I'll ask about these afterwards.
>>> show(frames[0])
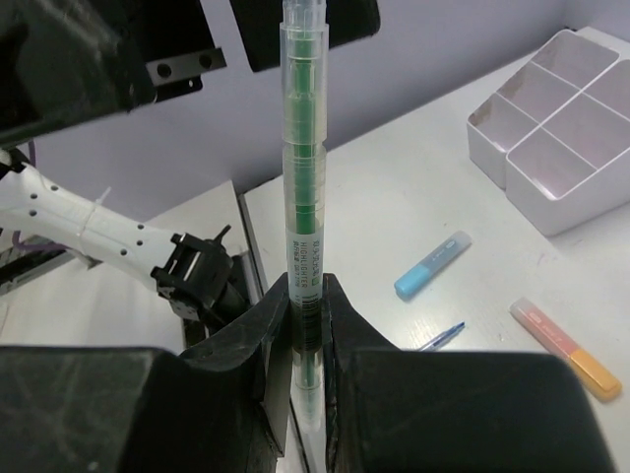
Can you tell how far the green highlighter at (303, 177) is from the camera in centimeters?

9.1 cm

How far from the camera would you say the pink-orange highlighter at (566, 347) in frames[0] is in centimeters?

37.8 cm

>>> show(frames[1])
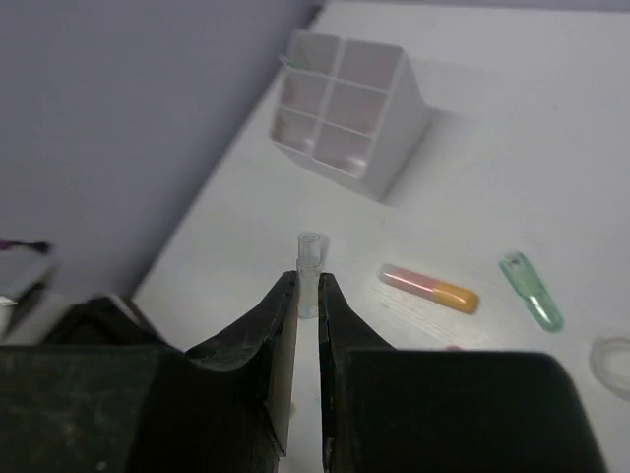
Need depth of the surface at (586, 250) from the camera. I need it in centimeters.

39.0 cm

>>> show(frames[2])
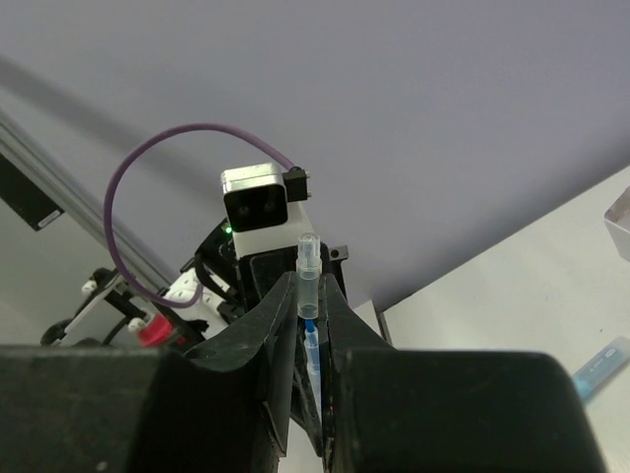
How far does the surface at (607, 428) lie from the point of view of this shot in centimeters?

39.2 cm

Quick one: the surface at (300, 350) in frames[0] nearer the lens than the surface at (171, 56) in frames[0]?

Yes

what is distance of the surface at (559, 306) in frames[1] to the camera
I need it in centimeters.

38.4 cm

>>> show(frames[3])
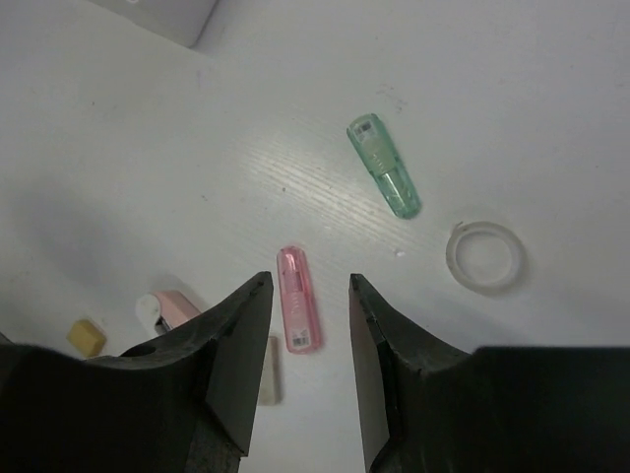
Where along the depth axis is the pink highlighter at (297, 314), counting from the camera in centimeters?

30.8 cm

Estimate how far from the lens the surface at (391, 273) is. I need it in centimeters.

29.6 cm

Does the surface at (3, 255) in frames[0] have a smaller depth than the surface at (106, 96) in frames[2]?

No

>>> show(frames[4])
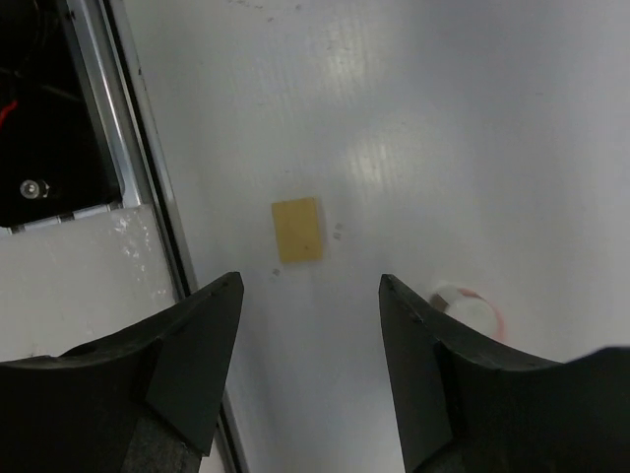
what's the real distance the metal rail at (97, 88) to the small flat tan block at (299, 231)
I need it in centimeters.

12.4 cm

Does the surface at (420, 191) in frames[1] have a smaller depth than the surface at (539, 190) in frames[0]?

No

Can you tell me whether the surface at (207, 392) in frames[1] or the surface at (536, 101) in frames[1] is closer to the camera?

The surface at (207, 392) in frames[1]

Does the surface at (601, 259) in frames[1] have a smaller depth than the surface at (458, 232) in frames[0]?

Yes

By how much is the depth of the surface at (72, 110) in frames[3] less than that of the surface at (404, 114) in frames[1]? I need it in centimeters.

8.1 cm

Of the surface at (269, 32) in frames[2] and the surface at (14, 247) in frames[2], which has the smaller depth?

The surface at (269, 32) in frames[2]

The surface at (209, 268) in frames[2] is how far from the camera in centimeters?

34.0 cm

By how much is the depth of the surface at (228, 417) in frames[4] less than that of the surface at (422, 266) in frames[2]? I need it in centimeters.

56.0 cm

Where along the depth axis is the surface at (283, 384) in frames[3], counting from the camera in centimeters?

31.6 cm

